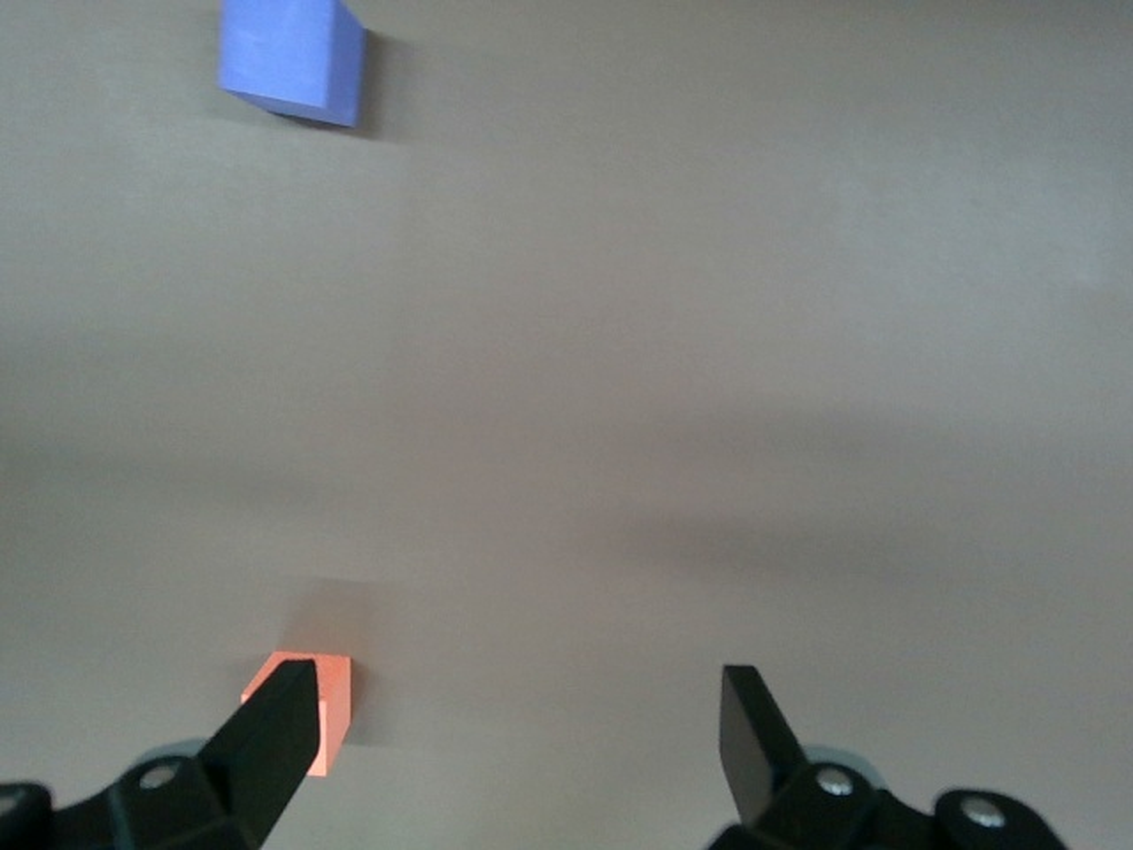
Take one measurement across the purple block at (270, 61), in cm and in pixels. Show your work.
Physical size: about 8.4 cm
Edge pixels: (218, 59), (363, 65)
Apparent size = sqrt((363 - 218)^2 + (65 - 59)^2) = 145 px
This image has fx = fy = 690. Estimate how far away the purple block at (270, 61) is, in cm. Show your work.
Depth = focal length * physical size / apparent size = 690 * 8.4 / 145 = 40.0 cm
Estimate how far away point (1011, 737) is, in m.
0.574
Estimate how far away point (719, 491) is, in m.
0.514
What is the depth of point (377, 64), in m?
0.439
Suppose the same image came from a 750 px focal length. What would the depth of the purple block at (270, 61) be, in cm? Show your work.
Depth = focal length * physical size / apparent size = 750 * 8.4 / 145 = 43.4 cm
